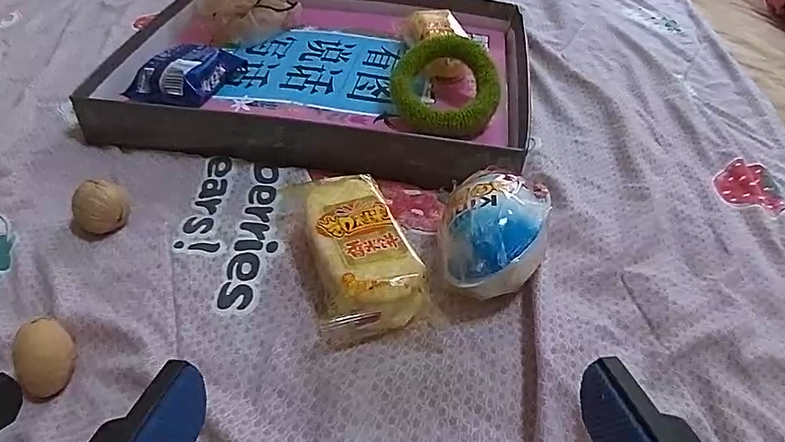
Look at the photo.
Q: Someone says the blue snack wrapper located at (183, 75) is nearer to the camera than the yellow snack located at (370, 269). Are they right?
A: no
Q: To crop this photo so the yellow snack is cut out but the blue snack wrapper stays in, which side should be trimmed: right or left?
A: right
Q: Would a left-to-right scan of this photo reach the blue snack wrapper before the yellow snack?
A: yes
